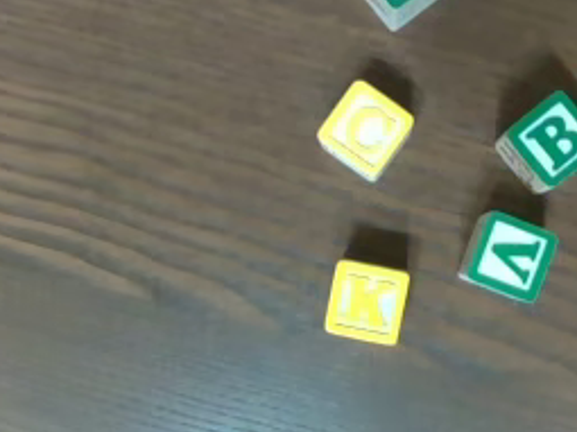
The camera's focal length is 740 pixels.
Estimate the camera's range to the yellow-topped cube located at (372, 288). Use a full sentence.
The yellow-topped cube located at (372, 288) sits 11.8 inches from the camera.
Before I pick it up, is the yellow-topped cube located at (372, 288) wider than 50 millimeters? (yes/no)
no
